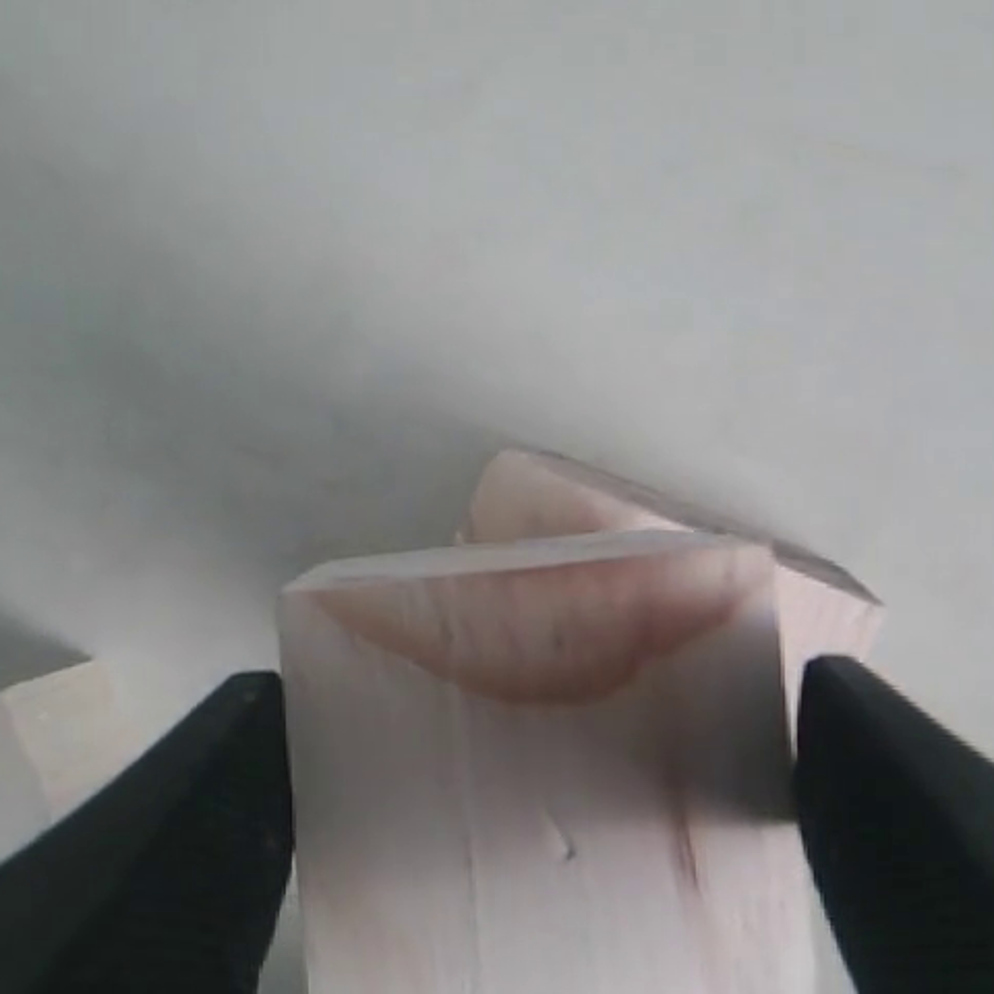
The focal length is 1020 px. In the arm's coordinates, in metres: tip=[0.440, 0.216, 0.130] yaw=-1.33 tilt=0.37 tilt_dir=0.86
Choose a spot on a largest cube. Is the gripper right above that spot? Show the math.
Largest cube: pixel (539, 777)
Going straight down, the gripper lands at: (538, 743)
Gap right in the picture ~ 0.001 m
Gap up in the picture ~ 0.000 m
Picture right, in the arm's axes = (cos(yaw), sin(yaw)) = (cos(-1.33), sin(-1.33)) = (0.238, -0.971)
Picture up, in the arm's axes = (-sin(yaw), cos(yaw)) = (0.971, 0.238)
Move = gap right * picture right + gap up * picture up = 0.001 * (0.238, -0.971) + 0.000 * (0.971, 0.238) = (0.000, -0.001) m
New position = tip + move = (0.440, 0.216) + (0.000, -0.001) = (0.440, 0.215) m
Length of the move = sqrt(0.000**2 + (-0.001)**2) = 0.001 m
Lined up (within 0.02 m)? 0.001 < 0.02, so yes
